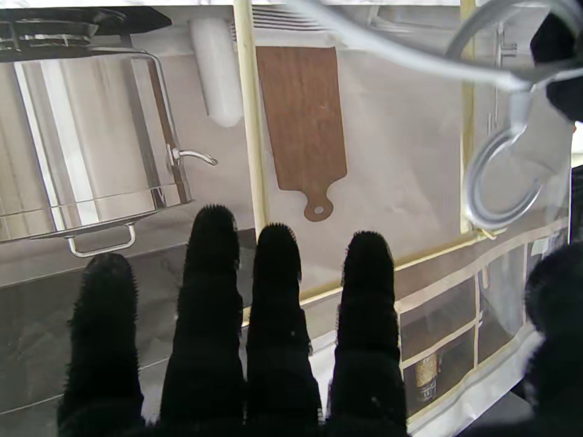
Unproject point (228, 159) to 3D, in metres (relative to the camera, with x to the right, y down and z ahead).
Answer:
(-0.103, -0.096, 0.535)

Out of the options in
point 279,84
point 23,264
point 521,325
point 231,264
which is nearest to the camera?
point 231,264

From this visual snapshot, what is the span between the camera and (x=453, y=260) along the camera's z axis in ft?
2.86

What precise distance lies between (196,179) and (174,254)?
12.1cm

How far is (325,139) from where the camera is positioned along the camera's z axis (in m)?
0.62

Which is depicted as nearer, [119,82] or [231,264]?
[231,264]

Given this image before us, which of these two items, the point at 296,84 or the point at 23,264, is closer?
the point at 23,264

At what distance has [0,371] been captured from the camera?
0.42 meters

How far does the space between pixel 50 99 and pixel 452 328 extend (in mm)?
986

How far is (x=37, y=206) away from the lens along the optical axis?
43.7 cm

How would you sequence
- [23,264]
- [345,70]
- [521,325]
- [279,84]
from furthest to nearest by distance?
[521,325]
[345,70]
[279,84]
[23,264]

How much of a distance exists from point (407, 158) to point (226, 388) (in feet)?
2.38

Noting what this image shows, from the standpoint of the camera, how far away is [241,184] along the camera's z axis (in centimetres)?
54.7

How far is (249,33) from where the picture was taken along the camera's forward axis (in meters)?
0.28

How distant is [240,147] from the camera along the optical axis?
54.3 cm

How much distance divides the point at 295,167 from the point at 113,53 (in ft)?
1.06

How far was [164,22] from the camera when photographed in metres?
0.48

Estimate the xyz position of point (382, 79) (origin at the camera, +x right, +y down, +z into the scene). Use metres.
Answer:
(0.184, -0.282, 0.685)

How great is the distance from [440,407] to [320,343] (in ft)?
1.59

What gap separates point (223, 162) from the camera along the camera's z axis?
53.1cm

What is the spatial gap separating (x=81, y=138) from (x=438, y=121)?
0.72m

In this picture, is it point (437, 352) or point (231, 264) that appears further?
point (437, 352)

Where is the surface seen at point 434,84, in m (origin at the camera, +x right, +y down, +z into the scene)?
(0.322, -0.302, 0.765)
